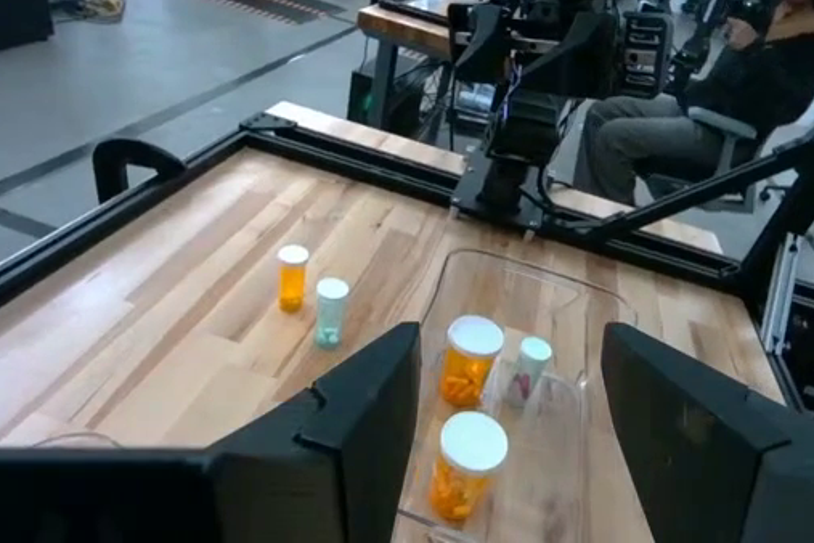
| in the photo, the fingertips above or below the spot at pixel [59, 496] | above |
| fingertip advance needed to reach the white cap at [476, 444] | 0.180 m |
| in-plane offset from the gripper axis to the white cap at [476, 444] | left by 0.009 m / down by 0.174 m |
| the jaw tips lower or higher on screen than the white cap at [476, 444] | higher |
